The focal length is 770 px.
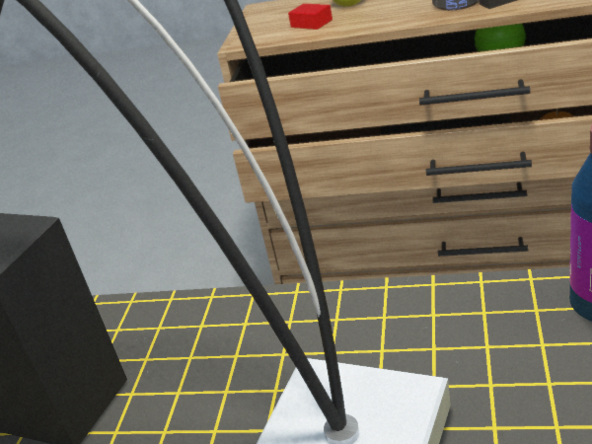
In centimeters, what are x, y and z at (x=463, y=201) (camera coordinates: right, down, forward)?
(28.7, -3.5, 133.8)

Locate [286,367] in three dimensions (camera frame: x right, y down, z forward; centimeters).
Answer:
(-0.6, 9.4, 49.5)

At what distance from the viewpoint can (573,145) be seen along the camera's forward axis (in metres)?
1.146

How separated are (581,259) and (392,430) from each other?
6.27 inches

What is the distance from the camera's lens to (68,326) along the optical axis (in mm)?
452

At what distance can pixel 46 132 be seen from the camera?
2628 millimetres

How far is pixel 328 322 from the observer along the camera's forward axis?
0.402m

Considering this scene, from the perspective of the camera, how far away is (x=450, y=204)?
134.5cm

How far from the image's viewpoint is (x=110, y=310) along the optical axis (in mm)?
582

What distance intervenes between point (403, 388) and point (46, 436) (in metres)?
0.221

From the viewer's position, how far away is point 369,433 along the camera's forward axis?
40.5cm

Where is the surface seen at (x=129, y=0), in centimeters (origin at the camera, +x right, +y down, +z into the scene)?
(-7.8, -10.4, 36.6)

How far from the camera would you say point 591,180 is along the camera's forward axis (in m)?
0.437

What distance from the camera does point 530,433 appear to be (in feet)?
1.371
